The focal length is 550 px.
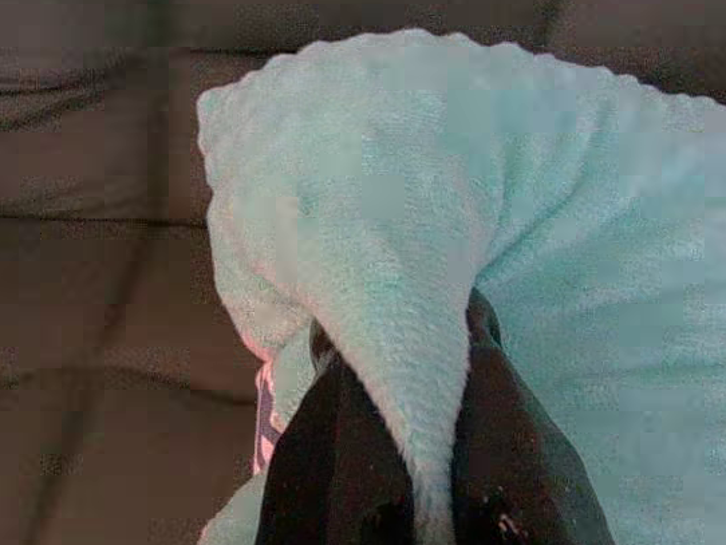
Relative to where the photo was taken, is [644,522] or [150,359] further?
[150,359]

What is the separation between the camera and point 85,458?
17.70 inches

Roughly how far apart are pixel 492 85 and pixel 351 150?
0.048 metres

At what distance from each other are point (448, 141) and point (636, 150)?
0.058m

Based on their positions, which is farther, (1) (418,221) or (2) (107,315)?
(2) (107,315)

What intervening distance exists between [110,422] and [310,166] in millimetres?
463

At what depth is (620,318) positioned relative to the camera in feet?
0.391

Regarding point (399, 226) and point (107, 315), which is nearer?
point (399, 226)

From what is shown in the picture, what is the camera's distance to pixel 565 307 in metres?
0.120

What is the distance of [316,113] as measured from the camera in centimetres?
11.6

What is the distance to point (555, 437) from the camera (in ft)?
0.212

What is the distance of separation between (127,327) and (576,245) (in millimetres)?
537

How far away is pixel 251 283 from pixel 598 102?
96 millimetres

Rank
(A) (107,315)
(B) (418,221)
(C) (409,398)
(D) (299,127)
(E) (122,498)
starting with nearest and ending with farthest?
(C) (409,398)
(B) (418,221)
(D) (299,127)
(E) (122,498)
(A) (107,315)

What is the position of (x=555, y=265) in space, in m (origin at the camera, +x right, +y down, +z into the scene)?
(0.043, -0.001, 0.122)

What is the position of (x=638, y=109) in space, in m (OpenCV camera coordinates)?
(0.071, -0.042, 0.140)

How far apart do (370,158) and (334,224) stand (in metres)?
0.018

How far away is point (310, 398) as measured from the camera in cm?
6.8

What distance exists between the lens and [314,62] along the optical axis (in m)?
0.139

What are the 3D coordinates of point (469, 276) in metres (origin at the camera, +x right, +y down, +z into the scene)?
(0.017, 0.001, 0.086)

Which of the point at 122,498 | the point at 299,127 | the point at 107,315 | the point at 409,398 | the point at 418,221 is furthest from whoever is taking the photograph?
the point at 107,315

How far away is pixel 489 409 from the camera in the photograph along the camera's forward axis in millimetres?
64

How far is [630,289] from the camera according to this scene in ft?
0.400
